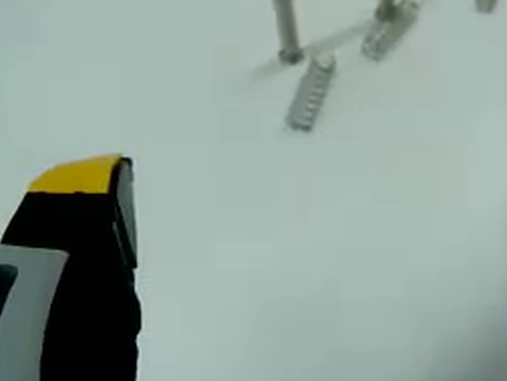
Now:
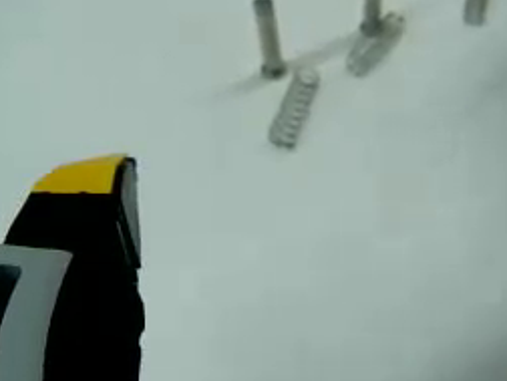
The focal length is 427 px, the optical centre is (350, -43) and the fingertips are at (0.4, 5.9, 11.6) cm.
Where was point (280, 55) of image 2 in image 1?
[298, 41]
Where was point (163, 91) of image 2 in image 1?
[181, 79]
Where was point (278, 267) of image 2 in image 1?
[293, 249]
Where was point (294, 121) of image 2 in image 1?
[311, 105]
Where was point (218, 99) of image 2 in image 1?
[234, 86]
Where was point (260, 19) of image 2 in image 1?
[278, 6]
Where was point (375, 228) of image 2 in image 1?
[382, 216]
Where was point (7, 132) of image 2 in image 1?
[20, 125]
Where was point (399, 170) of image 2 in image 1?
[412, 153]
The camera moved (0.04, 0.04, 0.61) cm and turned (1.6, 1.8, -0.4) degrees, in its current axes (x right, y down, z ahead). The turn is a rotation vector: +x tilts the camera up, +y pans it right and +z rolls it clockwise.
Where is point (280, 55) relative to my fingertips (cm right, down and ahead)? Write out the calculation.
In image 1: (298, 41)
Lens distortion: small
Corrected for the turn = (298, 41) rotated by (-1.6, -1.8, 0.4) degrees = (283, 53)
Disparity in x = 283 − 280 = 3 px, too small to triangulate
Depth ≈ 26.3 cm
Right of the camera ≈ -4.4 cm
Down from the camera ≈ 6.2 cm
Offset = (right, down, depth) − fingertips = (-4.4, 6.2, 26.3) − (0.4, 5.9, 11.6) = (-4.8, 0.3, 14.7) cm
Between the fingers? no
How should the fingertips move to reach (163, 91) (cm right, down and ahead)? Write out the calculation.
In image 1: (181, 79)
Lens distortion: too large to triangulate
Depth ≈ 25.0 cm
Right of the camera ≈ -12.2 cm
Down from the camera ≈ 8.7 cm
Offset = (right, down, depth) − fingertips = (-12.2, 8.7, 25.0) − (0.4, 5.9, 11.6) = (-12.6, 2.8, 13.4) cm
Between the fingers? no
